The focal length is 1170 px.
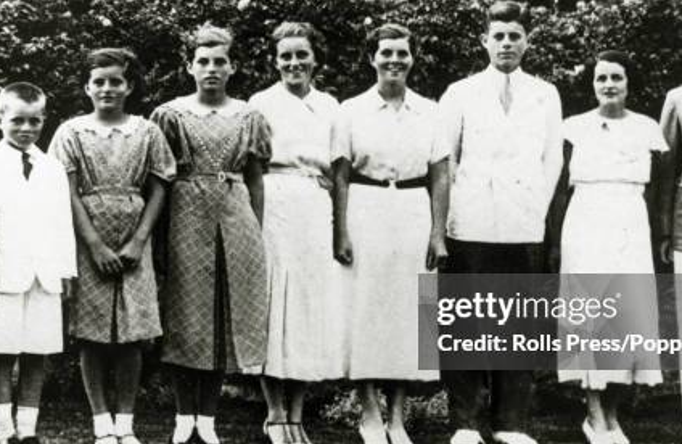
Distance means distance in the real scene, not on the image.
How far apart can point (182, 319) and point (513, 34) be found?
1737 mm

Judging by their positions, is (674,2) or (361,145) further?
(674,2)

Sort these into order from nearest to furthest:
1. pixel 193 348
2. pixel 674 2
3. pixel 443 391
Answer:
pixel 193 348 → pixel 443 391 → pixel 674 2

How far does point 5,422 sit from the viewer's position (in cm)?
405

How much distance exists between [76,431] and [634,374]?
226cm

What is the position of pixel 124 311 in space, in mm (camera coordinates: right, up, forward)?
(-764, -315, 4116)

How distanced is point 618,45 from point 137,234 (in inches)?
143

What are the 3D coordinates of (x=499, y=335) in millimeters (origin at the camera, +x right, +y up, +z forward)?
(633, -453, 4669)

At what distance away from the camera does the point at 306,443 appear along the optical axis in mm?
4446

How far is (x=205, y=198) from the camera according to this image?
428 centimetres

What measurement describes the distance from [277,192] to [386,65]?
2.15 ft

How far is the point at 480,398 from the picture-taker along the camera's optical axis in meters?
4.69

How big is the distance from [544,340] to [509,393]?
34cm

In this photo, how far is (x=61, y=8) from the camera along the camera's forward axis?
5.57 m

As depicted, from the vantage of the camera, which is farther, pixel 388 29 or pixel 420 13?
pixel 420 13

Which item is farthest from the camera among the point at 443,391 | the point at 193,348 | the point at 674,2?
the point at 674,2

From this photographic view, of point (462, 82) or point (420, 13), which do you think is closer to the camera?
point (462, 82)

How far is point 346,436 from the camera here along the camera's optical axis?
4.85 meters

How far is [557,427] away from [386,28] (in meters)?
1.92

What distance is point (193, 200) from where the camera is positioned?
4.28 meters

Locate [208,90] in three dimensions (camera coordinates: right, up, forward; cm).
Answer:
(-50, 49, 436)

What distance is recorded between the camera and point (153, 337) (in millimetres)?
4164

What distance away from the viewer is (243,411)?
5.58m
